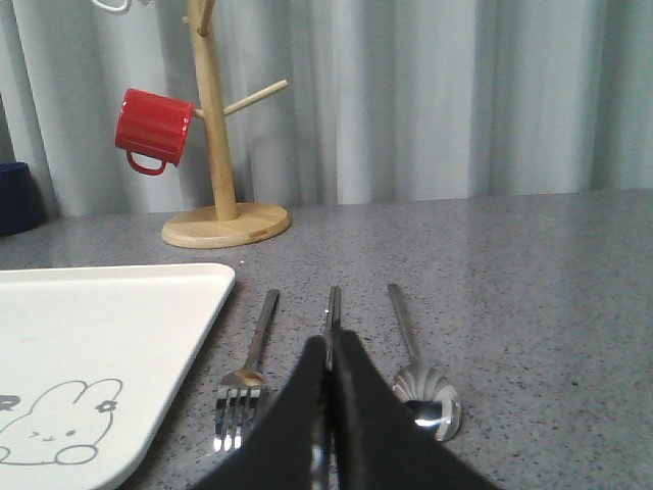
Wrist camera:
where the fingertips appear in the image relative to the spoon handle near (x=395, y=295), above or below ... Below.
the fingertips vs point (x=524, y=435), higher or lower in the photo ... Higher.
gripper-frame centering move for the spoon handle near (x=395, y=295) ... 0.053m to the right, 0.117m down.
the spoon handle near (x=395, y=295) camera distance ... 0.402m.
